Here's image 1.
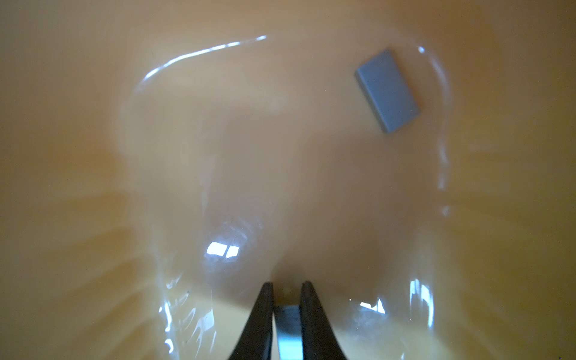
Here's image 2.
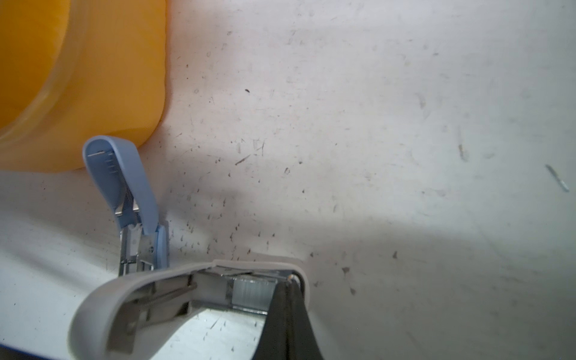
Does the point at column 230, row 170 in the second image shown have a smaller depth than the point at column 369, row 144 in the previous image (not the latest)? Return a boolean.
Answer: false
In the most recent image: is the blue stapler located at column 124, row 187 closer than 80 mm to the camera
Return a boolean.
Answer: false
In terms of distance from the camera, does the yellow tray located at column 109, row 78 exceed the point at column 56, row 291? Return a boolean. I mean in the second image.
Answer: false
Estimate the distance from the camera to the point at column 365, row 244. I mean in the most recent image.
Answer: about 106 mm
